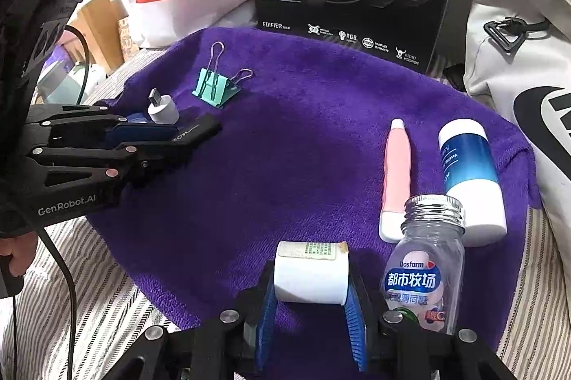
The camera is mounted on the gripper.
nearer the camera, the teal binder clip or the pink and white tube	the pink and white tube
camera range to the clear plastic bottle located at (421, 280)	3.5in
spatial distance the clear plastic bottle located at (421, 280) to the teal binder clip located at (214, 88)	7.8in
